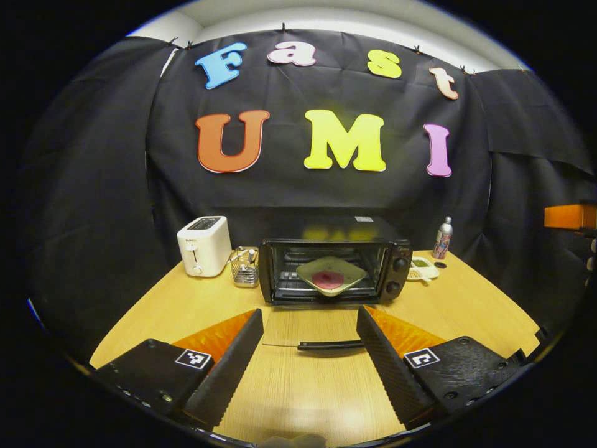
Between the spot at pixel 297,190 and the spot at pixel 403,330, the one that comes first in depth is the spot at pixel 403,330.
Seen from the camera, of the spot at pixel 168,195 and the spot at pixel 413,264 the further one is the spot at pixel 168,195.
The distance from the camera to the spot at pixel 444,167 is 68 centimetres.
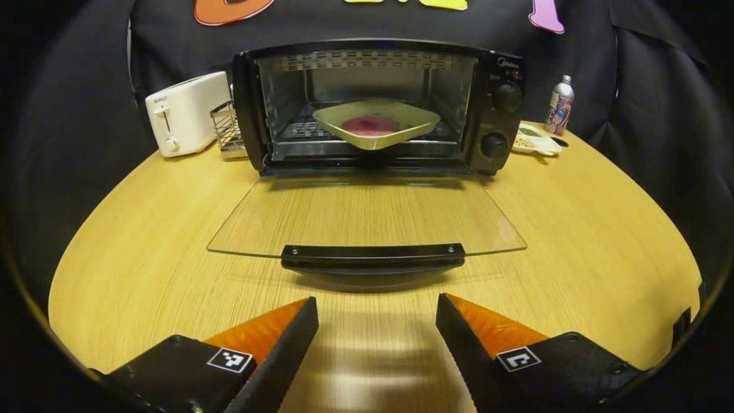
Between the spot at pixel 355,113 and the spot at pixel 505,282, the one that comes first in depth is the spot at pixel 505,282.
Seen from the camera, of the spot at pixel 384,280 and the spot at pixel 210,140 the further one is the spot at pixel 210,140.
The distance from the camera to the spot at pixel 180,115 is 31 centimetres.
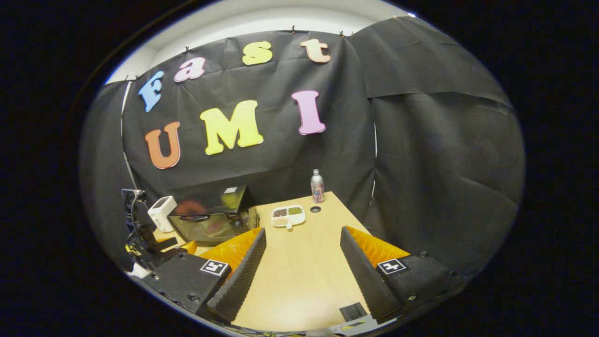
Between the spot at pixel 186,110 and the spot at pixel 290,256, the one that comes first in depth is the spot at pixel 290,256.
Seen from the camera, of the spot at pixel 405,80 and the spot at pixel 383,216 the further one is the spot at pixel 383,216.
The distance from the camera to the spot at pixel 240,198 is 51 centimetres.
